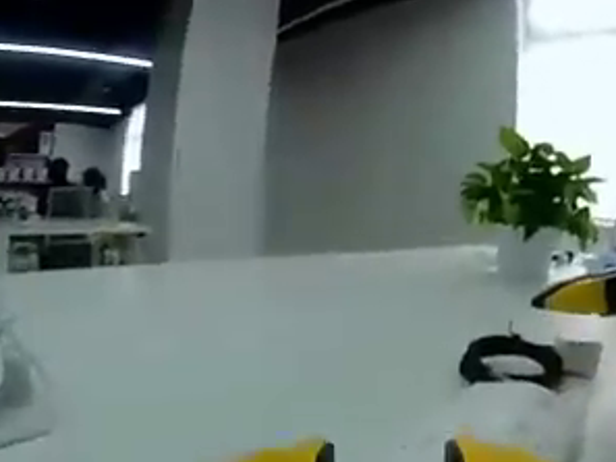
The potted plant located at (532, 187) and the white desk located at (173, 361): which is further from the camera?
The potted plant.
The spot at (131, 38) or the spot at (399, 280): which one is farther away from the camera?
The spot at (131, 38).
Checking: how far is the spot at (507, 133) from my camera right now?
About 1.05 metres.
Is the separation between the spot at (9, 212) and the camera under 6 metres?
Yes.
